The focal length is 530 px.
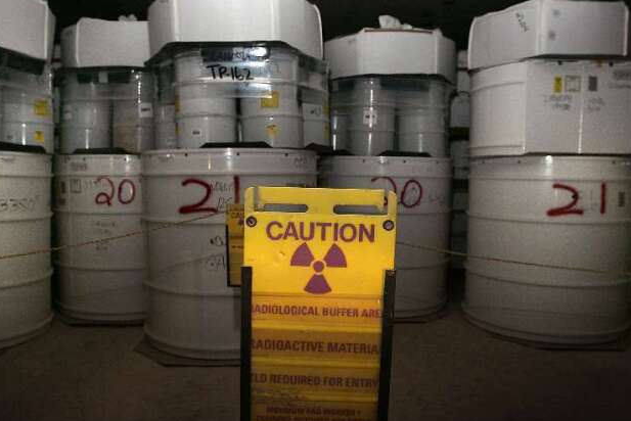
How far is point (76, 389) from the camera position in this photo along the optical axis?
2.95m

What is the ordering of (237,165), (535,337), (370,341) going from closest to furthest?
(370,341), (237,165), (535,337)

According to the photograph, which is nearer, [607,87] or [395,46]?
[607,87]

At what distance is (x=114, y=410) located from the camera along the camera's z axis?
270 centimetres

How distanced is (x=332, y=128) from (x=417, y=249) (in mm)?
1437

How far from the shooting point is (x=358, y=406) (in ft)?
5.54

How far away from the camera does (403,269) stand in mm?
4524

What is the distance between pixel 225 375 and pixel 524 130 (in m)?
2.71

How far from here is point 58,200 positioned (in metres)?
4.33

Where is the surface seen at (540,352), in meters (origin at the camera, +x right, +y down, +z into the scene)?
(1.60, 1.01, 3.82)

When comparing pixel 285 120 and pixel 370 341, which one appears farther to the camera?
pixel 285 120

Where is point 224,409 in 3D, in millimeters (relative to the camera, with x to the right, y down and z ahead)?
(-480, 1049, 2738)

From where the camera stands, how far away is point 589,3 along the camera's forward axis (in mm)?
3814

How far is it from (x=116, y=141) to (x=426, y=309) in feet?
10.0

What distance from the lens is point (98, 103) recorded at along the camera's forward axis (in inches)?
177

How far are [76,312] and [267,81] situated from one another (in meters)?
2.44

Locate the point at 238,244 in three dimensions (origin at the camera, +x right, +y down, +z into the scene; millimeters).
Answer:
(-407, 182, 2783)

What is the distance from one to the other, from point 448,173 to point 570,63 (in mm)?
1290

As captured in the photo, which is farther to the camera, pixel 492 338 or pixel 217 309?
pixel 492 338

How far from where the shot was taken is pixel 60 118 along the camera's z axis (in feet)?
15.1

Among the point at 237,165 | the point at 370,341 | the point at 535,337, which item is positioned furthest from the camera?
the point at 535,337

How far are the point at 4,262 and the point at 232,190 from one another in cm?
172

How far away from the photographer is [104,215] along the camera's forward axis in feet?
13.7
